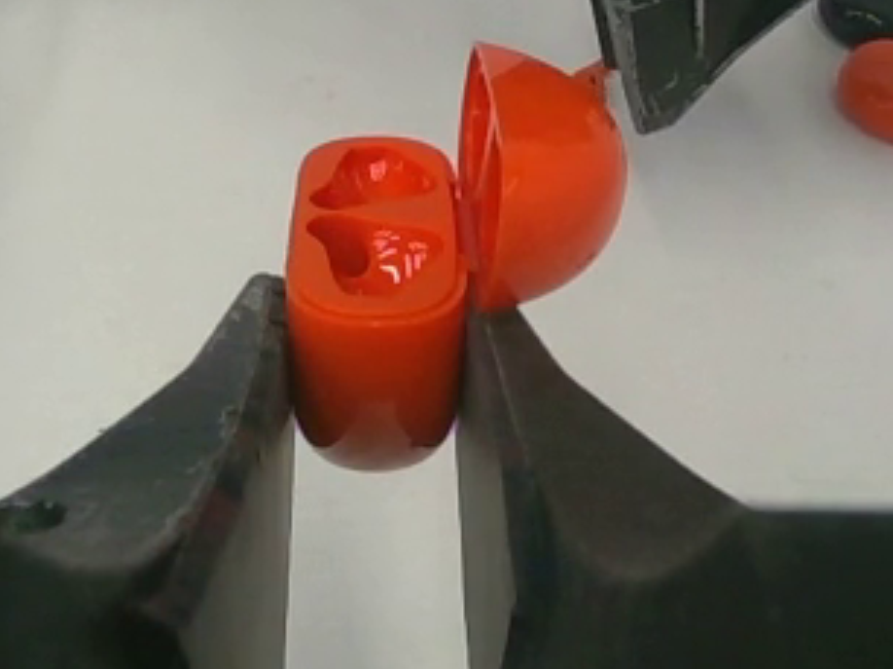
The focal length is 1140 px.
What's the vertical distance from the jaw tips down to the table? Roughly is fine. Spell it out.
Seventeen centimetres
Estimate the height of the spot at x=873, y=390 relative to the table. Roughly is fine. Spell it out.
Zero centimetres
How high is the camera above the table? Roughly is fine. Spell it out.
Twenty-nine centimetres
